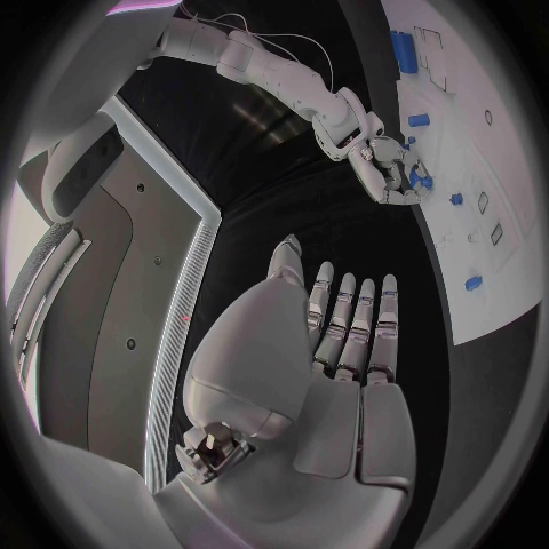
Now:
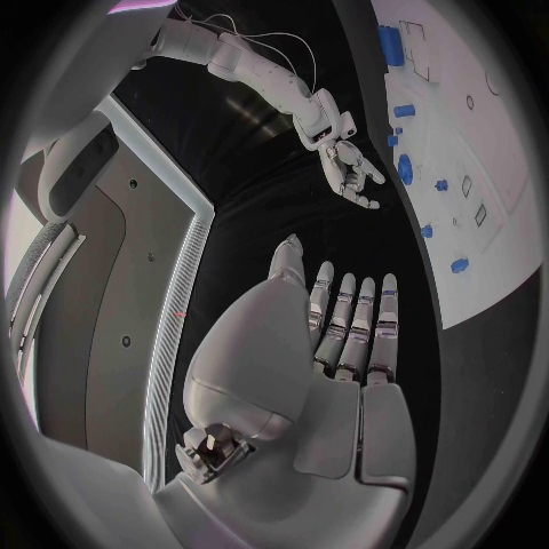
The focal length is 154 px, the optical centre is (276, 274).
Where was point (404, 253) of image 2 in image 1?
[413, 262]
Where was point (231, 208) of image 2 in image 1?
[238, 214]
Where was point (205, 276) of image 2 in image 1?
[211, 281]
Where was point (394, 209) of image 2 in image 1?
[403, 219]
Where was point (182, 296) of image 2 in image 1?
[188, 301]
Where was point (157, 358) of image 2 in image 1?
[161, 361]
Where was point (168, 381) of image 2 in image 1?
[172, 385]
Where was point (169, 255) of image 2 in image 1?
[176, 259]
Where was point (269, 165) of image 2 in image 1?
[276, 171]
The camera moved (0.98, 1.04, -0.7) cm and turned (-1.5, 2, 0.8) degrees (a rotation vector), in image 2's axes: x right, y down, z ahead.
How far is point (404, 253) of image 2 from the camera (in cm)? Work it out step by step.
In image 1: (413, 262)
Lens distortion: too large to triangulate
Depth ≈ 47.4 cm
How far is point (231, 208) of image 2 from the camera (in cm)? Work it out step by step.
In image 1: (238, 214)
Lens distortion: too large to triangulate
Depth ≈ 141.4 cm
